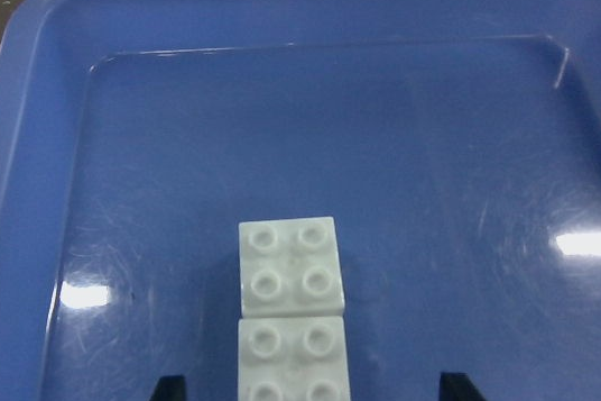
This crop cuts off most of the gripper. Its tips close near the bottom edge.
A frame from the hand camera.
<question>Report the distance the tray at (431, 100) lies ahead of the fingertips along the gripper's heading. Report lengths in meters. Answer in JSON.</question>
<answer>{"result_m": 0.079}</answer>
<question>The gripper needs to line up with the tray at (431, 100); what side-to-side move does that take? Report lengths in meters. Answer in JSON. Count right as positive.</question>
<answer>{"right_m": 0.057}</answer>
